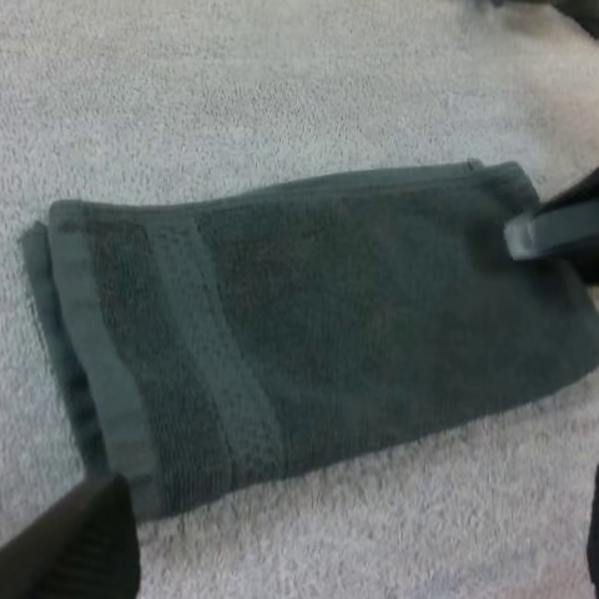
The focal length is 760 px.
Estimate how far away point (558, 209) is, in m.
0.400
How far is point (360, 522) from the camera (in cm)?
33.4
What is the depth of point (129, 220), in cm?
34.4
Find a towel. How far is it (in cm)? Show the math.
Position in the image: (281, 331)
Opposite edges: (278, 185), (362, 453)
Size in the image = sqrt((362 - 278)^2 + (453 - 185)^2) = 281 px
Physical size ≈ 14.2 cm
Distance = focal length * physical size / size in the image = 760 * 14.2 / 281 = 38.4 cm
